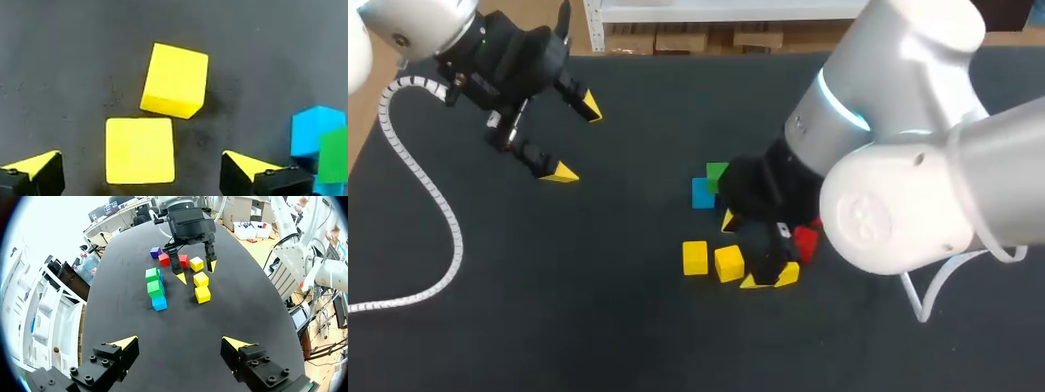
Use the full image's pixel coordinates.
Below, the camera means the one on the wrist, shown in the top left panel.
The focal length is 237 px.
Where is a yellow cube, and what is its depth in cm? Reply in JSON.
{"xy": [141, 150], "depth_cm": 10.0}
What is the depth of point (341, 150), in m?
0.090
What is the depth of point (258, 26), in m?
0.178
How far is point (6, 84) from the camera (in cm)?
13.5
